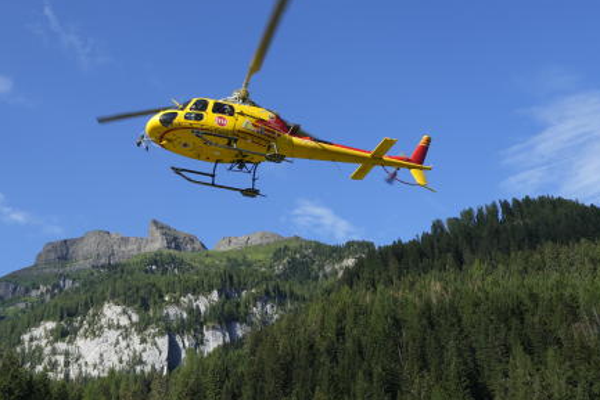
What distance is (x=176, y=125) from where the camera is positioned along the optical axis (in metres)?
27.8

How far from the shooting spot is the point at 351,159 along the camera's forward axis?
3584cm

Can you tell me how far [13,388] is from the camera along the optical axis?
3030 inches

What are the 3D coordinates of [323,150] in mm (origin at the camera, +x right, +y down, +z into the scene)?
(1024, -2635, 34264)

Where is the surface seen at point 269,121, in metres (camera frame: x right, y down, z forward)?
(-1.54, -3.69, 30.39)

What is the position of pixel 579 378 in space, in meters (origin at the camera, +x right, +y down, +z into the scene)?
(29.54, 18.98, 77.32)

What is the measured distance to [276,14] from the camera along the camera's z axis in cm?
2237

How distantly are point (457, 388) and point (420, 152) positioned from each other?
1931 inches

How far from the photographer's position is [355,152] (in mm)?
35618

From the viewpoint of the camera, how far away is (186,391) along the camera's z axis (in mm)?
79540

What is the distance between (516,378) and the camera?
279 feet

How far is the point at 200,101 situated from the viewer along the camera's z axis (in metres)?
28.4

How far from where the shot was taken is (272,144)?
31.0 meters
